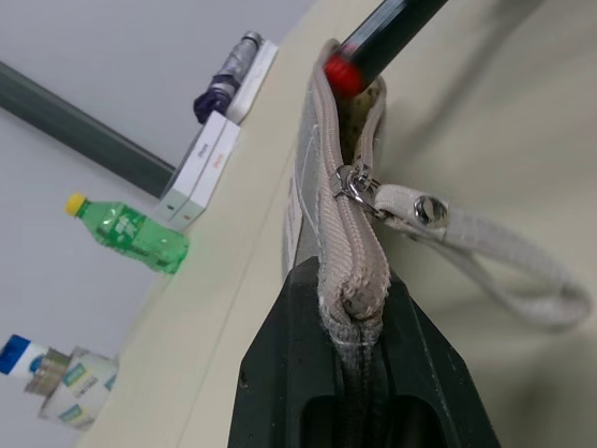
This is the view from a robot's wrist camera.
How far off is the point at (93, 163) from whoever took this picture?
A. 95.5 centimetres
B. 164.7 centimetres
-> A.
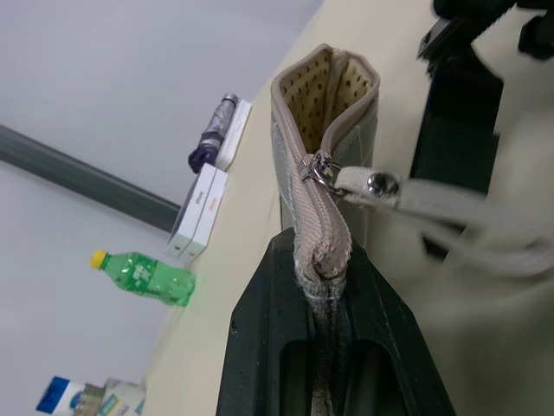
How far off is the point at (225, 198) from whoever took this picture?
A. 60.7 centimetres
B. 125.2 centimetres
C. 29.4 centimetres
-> A.
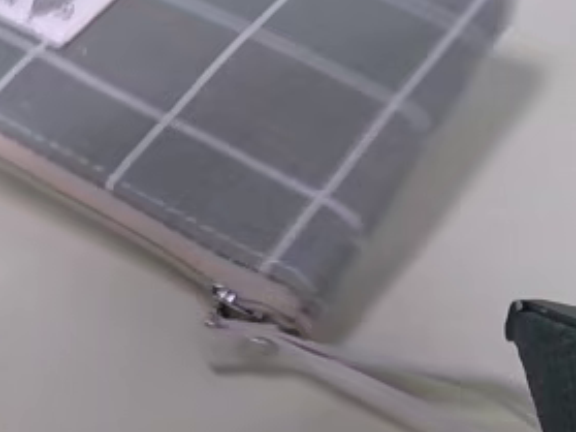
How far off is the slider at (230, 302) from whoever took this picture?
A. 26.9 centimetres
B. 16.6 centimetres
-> B.
